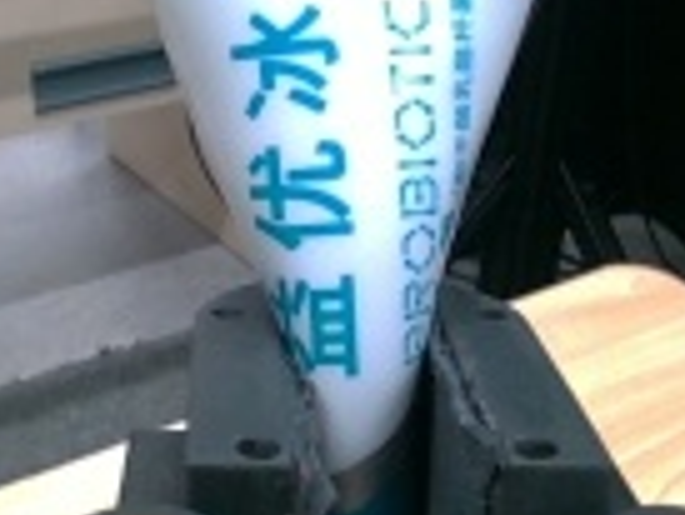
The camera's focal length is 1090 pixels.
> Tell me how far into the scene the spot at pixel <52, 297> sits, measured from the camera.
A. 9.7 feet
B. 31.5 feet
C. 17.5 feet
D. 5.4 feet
D
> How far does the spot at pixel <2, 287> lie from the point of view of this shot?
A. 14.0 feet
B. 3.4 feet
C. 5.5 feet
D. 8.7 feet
C
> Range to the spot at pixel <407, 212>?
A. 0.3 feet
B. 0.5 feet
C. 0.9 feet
A
